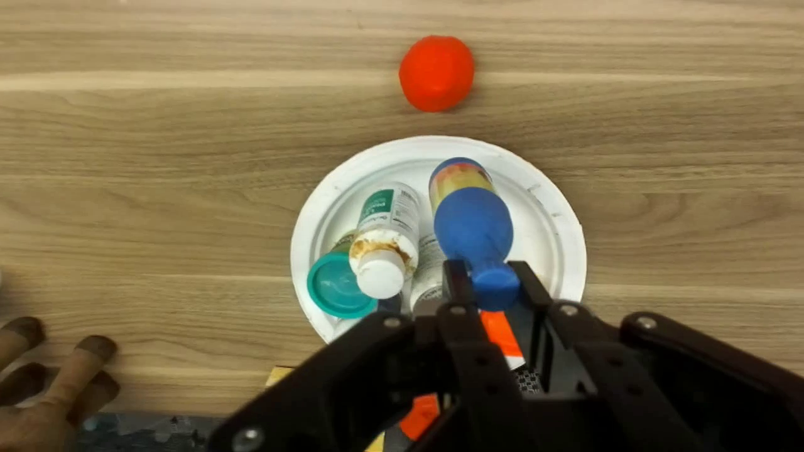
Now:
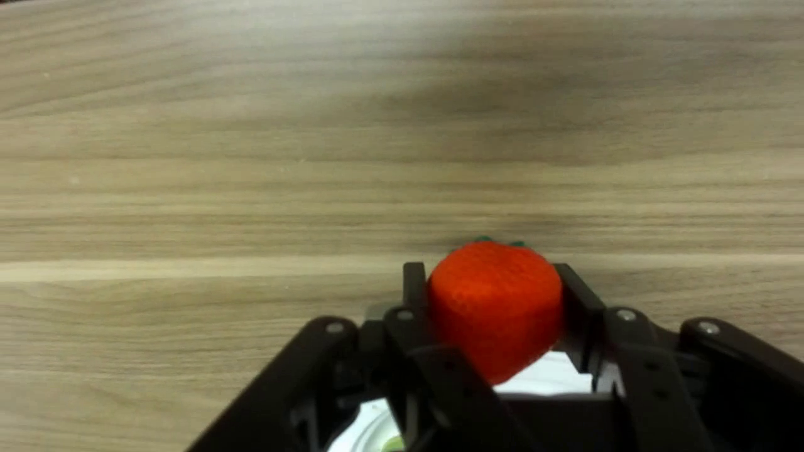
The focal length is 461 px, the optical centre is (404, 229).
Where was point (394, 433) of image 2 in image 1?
[350, 220]
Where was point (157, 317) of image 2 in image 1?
[173, 124]
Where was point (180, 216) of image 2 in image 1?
[202, 34]
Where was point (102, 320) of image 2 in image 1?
[127, 126]
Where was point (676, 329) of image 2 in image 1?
[542, 132]
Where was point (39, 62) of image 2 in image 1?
out of view
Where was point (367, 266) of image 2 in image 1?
[338, 79]
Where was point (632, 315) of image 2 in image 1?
on the gripper
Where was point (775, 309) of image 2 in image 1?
[601, 116]
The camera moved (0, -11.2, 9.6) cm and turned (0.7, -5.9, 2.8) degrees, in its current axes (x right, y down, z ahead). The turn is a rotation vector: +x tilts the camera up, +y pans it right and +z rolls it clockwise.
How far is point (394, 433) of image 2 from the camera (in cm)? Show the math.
In image 1: (350, 220)
Lens distortion: small
Corrected for the turn = (350, 220) rotated by (-0.7, 5.9, -2.8) degrees = (397, 227)
Shift in y = 227 - 433 = -206 px
Pixels from centre = 227 - 229 = -2 px
Depth = (focal length × move down - pixels from centre × move ahead) / shift = (461 × (-11.2) - (-2) × 9.6) / (-206) = (-5163.2 - (-19.2)) / (-206) = -5144 / (-206) = 25.0 cm
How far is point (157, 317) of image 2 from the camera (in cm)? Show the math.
In image 1: (173, 124)
Lens distortion: small
Corrected for the turn = (173, 124) rotated by (-0.7, 5.9, -2.8) degrees = (226, 144)
Shift in y = 144 - 317 = -173 px
Pixels from centre = 144 - 229 = -85 px
Depth = (focal length × move down - pixels from centre × move ahead) / shift = (461 × (-11.2) - (-85) × 9.6) / (-173) = (-5163.2 - (-816)) / (-173) = -4347.2 / (-173) = 25.1 cm
